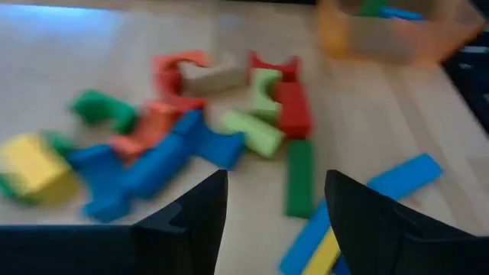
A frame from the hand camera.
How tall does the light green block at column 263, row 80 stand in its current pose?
31 millimeters

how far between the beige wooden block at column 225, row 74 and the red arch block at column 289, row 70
74 millimeters

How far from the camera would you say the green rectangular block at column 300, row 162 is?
235 millimeters

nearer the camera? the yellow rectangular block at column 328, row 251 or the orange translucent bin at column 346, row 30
the yellow rectangular block

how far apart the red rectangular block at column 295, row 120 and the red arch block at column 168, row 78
140 millimeters

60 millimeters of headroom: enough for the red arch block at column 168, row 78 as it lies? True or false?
true

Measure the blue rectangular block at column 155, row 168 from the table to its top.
28 millimeters

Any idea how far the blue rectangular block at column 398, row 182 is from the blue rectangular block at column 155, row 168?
222 millimeters

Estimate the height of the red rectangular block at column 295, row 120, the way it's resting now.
30 millimeters

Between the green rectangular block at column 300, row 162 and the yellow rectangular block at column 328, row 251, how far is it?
81 millimeters

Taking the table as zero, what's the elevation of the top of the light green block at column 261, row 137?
28 millimeters

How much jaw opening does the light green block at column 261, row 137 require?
25 millimeters

